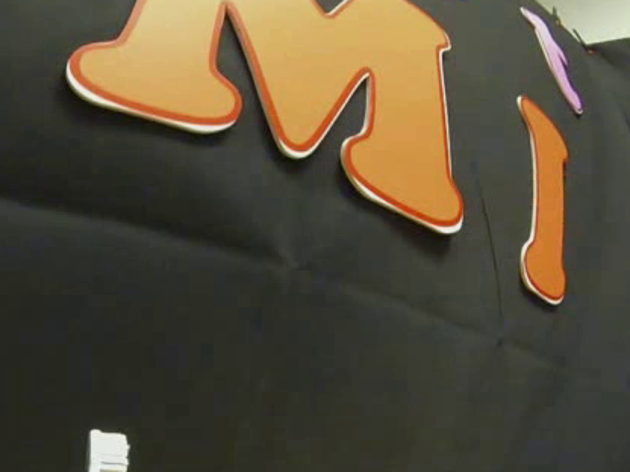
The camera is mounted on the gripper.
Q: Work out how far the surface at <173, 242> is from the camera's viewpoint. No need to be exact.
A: Looks like 30 cm.
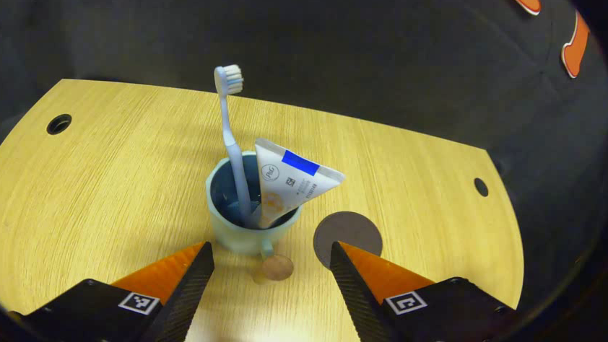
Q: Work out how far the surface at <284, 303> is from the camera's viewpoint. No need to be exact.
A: Looks like 23 cm.
